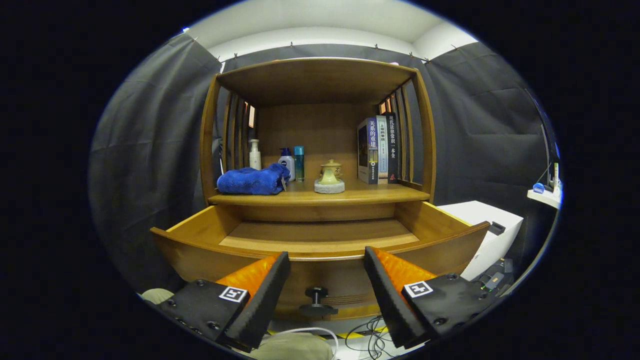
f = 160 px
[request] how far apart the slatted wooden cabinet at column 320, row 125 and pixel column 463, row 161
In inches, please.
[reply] 39.4 in
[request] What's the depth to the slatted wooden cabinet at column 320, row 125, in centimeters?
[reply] 60.6 cm
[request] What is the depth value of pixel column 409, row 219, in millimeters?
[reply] 380 mm
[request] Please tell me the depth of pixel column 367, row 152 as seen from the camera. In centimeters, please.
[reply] 47.7 cm
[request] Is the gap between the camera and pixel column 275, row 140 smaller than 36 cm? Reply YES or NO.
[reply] NO
